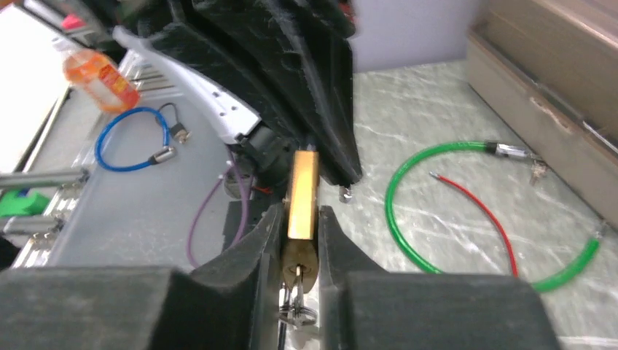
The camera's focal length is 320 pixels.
Q: What distance is pixel [571, 93] from the camera at?
1: 68 centimetres
2: 39 centimetres
A: 2
Q: Is pixel [563, 332] farther from the camera than pixel [328, 60]?
1: No
2: Yes
A: 2
Q: the depth at pixel [36, 156]?
1: 216 centimetres
2: 313 centimetres
A: 1
